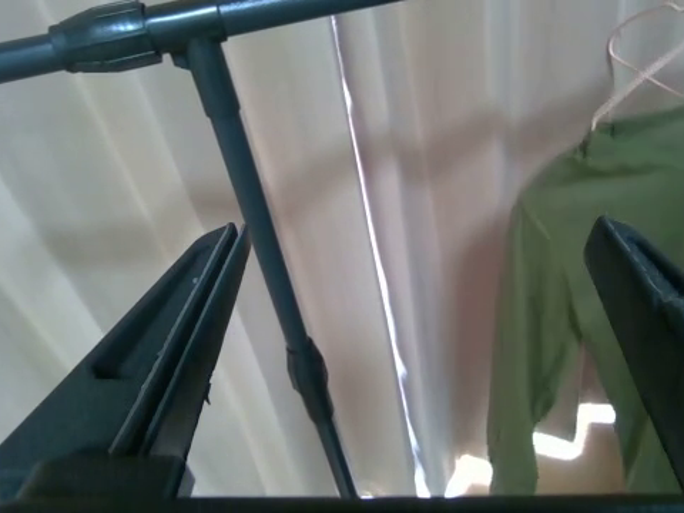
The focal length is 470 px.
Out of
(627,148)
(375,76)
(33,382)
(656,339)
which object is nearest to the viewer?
(656,339)

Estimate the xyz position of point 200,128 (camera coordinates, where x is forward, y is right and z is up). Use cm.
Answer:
(56.6, -17.0, 15.2)

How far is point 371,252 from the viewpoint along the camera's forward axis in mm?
699

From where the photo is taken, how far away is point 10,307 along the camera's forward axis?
663mm

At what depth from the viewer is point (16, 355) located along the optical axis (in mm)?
705

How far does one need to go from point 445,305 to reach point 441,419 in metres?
0.29

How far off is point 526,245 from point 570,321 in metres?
0.12

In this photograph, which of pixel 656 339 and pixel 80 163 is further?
pixel 80 163

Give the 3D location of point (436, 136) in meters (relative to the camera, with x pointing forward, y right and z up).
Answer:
(0.619, 0.126, 0.163)

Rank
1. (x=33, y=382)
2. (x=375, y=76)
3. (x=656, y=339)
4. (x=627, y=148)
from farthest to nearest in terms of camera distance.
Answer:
1. (x=33, y=382)
2. (x=375, y=76)
3. (x=627, y=148)
4. (x=656, y=339)

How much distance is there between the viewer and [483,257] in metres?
0.74

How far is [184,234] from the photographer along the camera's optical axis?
633 millimetres

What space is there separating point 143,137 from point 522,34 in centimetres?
48.1

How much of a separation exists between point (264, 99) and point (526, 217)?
0.34 m

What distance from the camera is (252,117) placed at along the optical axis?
56.2 centimetres

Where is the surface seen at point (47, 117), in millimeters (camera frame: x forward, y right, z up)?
(537, -326, 154)

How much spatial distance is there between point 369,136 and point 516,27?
0.23m

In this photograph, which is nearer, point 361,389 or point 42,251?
point 42,251

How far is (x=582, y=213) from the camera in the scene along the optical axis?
1.561 ft

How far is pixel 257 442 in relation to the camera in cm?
85.6

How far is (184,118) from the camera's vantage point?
554mm

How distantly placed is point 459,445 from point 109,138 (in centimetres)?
85.9
